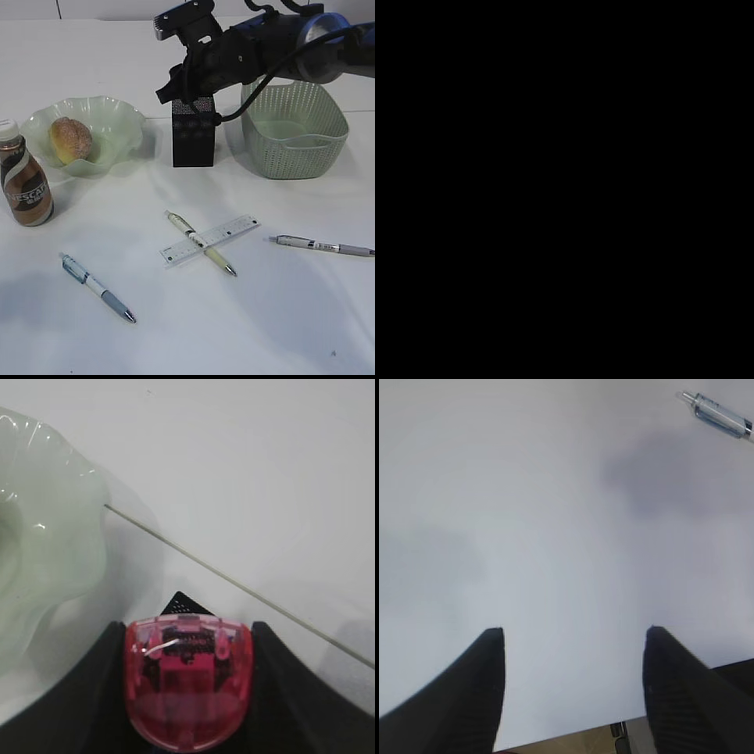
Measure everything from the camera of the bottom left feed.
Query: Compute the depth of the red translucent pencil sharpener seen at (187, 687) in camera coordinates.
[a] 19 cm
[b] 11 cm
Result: b
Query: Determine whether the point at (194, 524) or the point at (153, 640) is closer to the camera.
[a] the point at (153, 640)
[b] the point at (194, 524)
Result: a
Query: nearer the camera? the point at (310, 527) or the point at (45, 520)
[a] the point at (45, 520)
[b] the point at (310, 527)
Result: a
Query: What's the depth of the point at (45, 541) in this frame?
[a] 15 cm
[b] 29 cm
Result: b
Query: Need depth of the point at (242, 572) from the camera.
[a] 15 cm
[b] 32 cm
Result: b
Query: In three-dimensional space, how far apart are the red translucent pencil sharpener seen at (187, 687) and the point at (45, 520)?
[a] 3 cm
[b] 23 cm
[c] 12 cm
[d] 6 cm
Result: b
